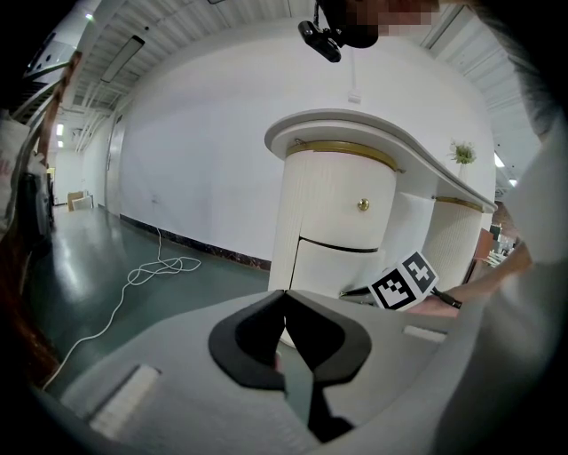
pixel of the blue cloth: No blue cloth in view
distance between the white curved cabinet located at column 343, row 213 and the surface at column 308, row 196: 9.3 centimetres
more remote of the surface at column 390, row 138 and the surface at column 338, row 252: The surface at column 338, row 252
